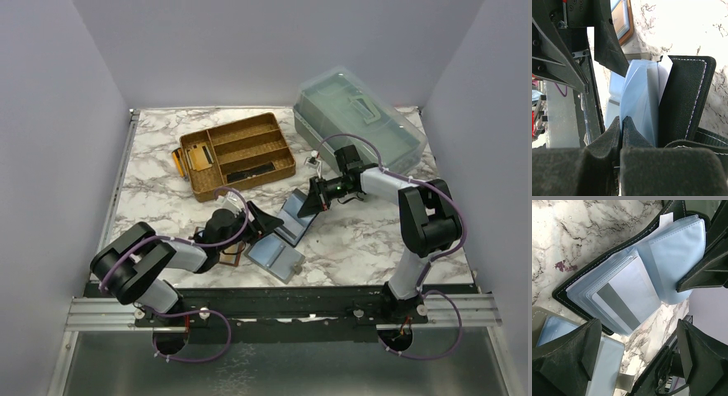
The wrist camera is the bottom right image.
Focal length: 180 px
To grasp the blue pocket leaves seen at (679, 249), the jaws have to slide right.
Measured at the fingertips, my distance to the pale card seen at (624, 299) is 33mm.
Measured along the approach axis, the fingertips are short of the blue pocket leaves seen at (679, 249) by 58mm.
